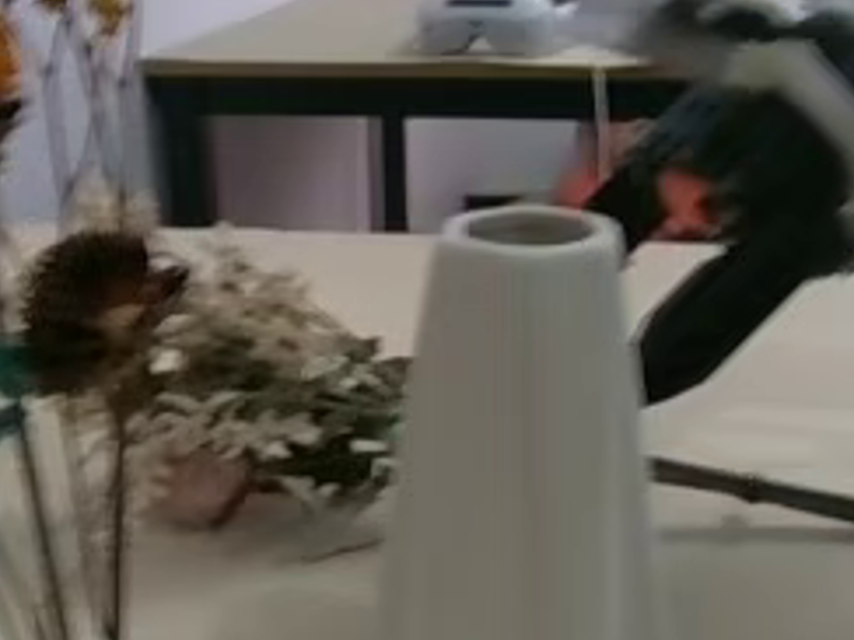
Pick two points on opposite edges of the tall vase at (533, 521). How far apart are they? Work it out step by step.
Physical span ~ 5.8 cm
Edge pixels: (393, 521), (645, 521)
Apparent span = 645 - 393 = 252 px
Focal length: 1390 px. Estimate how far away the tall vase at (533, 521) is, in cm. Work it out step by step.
Depth = focal length * physical span / apparent span = 1390 * 5.8 / 252 = 32.0 cm
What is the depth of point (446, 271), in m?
0.309
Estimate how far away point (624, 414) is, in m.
0.309
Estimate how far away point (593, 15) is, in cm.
42.2
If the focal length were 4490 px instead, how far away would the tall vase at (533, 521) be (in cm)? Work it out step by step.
Depth = focal length * physical span / apparent span = 4490 * 5.8 / 252 = 103.3 cm
